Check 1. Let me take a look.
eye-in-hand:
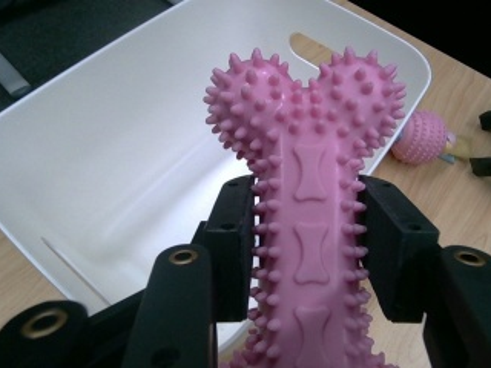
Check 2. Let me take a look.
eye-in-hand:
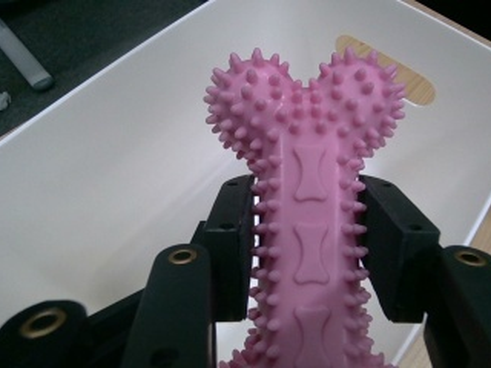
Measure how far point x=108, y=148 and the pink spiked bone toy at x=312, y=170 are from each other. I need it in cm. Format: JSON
{"estimate_cm": 16.0}
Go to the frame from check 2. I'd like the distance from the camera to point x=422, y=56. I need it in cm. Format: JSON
{"estimate_cm": 20.3}
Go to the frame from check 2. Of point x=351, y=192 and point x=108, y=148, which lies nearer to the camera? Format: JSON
{"estimate": "point x=351, y=192"}
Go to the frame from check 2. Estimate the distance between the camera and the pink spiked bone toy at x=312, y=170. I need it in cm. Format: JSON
{"estimate_cm": 8.0}
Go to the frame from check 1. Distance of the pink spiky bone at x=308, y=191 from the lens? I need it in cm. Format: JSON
{"estimate_cm": 8.0}
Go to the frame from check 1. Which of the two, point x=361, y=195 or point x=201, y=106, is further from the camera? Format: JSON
{"estimate": "point x=201, y=106"}
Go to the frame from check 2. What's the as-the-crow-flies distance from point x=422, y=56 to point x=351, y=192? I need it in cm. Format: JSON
{"estimate_cm": 17.0}
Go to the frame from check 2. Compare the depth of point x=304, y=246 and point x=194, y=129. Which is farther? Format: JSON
{"estimate": "point x=194, y=129"}
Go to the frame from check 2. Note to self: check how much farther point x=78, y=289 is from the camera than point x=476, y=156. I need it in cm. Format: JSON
{"estimate_cm": 3.6}
